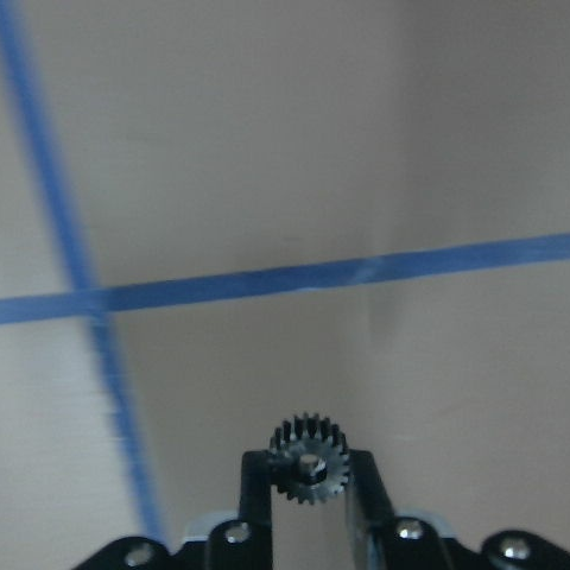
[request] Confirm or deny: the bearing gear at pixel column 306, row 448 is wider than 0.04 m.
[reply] no
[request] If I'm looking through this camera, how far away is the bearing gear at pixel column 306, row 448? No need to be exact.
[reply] 15 cm from the camera.
